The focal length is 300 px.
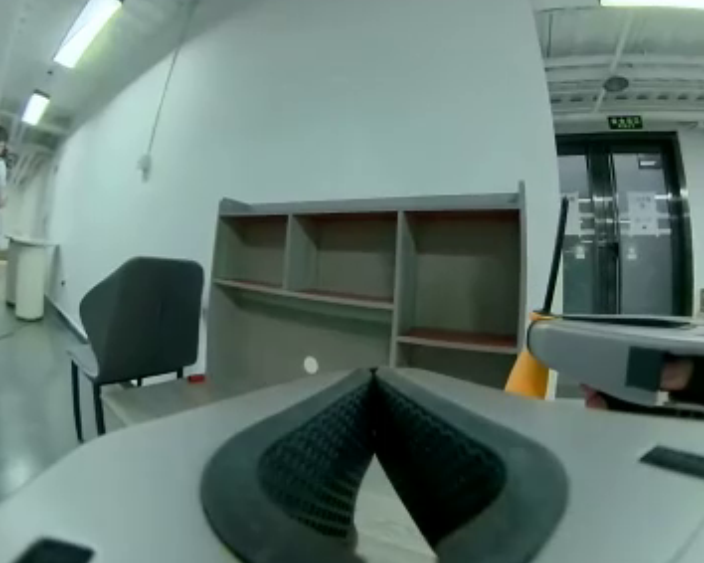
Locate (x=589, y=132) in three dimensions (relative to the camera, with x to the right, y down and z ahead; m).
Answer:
(2.462, -1.432, 2.310)

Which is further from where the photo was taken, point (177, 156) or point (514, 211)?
point (177, 156)

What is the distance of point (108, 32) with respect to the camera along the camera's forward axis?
160.2 centimetres

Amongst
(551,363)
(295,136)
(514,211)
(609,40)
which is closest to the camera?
(551,363)

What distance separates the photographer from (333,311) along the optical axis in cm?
85.3

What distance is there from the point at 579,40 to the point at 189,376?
3.079 m

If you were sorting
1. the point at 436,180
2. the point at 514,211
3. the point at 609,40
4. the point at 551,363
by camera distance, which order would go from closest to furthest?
the point at 551,363, the point at 514,211, the point at 436,180, the point at 609,40

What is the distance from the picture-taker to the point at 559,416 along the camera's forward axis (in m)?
0.069

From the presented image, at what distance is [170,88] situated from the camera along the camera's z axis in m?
1.430

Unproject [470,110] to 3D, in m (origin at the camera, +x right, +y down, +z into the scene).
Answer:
(0.310, -0.436, 0.660)

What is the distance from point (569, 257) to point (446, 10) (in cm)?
283.3

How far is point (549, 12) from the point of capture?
126.6cm

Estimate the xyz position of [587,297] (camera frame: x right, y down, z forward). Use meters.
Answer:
(2.345, 0.251, 2.567)

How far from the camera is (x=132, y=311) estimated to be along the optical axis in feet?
2.652

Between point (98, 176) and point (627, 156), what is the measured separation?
5.034m

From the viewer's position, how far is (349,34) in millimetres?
828

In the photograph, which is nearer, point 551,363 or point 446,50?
point 551,363

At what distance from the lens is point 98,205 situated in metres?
1.887

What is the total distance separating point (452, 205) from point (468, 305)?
0.797 feet

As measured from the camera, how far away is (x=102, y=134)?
2.030 meters

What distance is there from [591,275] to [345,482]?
3424mm

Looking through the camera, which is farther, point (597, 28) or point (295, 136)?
point (597, 28)

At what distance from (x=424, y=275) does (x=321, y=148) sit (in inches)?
20.48
